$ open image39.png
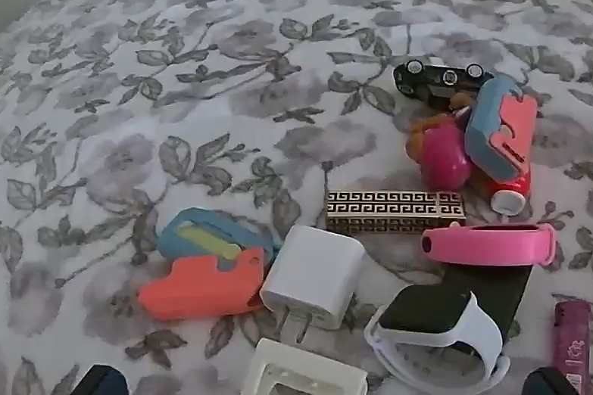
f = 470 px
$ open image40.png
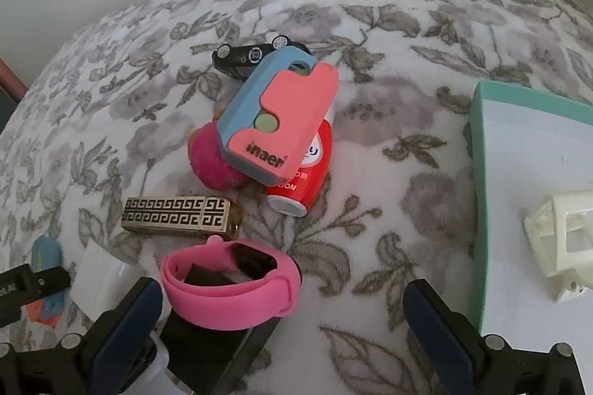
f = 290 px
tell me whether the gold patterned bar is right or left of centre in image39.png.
right
